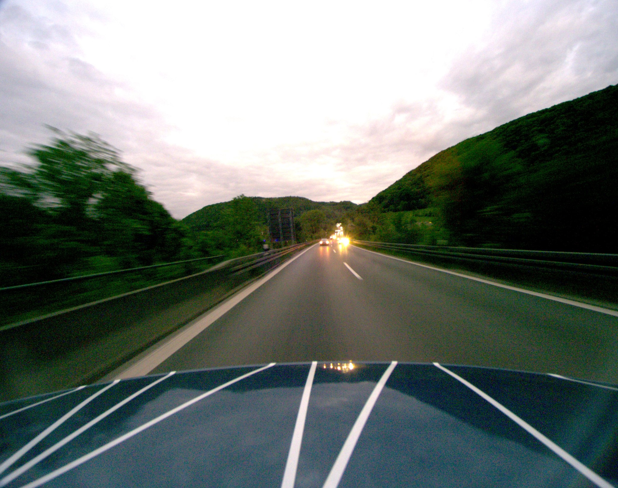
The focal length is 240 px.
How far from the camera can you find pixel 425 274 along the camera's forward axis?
1064 centimetres

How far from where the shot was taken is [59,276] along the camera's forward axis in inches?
499

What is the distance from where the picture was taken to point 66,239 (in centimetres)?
1745

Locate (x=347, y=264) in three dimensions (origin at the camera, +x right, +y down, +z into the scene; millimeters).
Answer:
(2620, 1404, 16151)

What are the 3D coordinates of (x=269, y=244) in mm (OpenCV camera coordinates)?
(-7276, 135, 43732)

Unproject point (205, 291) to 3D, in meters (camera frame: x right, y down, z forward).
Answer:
(-2.54, 1.16, 5.88)

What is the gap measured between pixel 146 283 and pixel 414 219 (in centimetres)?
4104

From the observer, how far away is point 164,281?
47.1 feet

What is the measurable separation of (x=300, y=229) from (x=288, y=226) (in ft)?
120

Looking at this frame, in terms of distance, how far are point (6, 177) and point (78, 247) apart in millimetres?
9332

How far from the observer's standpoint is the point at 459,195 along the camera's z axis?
15.1 meters

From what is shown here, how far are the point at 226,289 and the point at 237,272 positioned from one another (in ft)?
4.10

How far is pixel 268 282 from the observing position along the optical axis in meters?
9.66

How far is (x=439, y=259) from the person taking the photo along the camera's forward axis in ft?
39.3

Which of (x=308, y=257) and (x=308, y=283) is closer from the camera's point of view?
(x=308, y=283)

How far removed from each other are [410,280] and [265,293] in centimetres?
569

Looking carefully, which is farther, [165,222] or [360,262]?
[165,222]

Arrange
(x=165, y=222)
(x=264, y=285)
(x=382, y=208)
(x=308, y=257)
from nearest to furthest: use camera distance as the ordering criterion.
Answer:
(x=264, y=285) → (x=308, y=257) → (x=165, y=222) → (x=382, y=208)

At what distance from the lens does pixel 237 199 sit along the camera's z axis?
1529 inches

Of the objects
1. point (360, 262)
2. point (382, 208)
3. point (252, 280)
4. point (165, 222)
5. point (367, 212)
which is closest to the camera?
point (252, 280)

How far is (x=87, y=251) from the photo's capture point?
17.6 meters

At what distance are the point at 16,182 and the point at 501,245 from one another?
103ft

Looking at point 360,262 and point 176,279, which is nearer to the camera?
point 176,279
